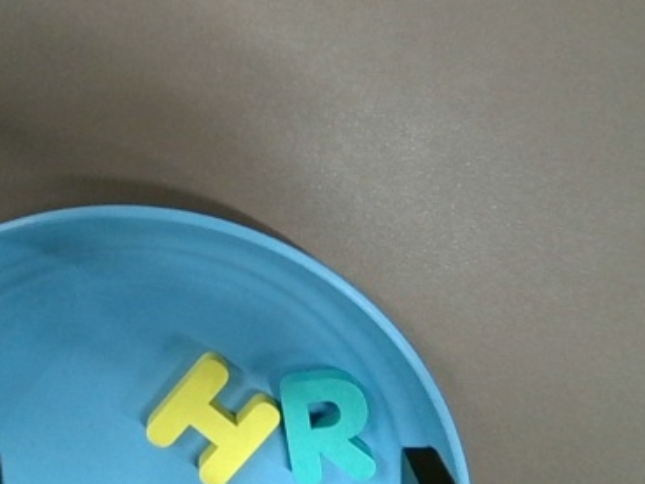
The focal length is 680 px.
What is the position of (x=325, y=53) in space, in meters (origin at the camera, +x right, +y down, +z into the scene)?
(0.001, -0.055, 0.196)

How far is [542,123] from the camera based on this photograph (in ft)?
0.69

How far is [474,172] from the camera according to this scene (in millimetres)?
209

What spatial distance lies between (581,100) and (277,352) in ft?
0.39

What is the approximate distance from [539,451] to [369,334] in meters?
0.08

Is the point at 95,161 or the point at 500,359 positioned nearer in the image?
the point at 95,161

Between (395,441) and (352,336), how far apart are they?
0.04m

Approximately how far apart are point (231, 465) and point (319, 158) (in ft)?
0.31

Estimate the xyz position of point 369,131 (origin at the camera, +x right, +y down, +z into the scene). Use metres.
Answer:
(0.014, -0.033, 0.202)

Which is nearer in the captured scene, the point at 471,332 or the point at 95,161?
the point at 95,161

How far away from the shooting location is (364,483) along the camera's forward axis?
217mm

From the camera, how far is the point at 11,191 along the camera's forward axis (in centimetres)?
19.0

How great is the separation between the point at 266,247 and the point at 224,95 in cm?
4.9

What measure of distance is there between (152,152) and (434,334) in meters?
0.10

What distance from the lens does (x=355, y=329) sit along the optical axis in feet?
0.65

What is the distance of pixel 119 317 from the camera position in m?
0.20

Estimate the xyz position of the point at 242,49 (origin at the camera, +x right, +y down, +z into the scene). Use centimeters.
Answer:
(-2.3, -5.6, 19.2)

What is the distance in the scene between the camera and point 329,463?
0.21 metres

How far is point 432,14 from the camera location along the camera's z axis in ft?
0.65

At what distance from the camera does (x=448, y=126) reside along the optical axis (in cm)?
20.5
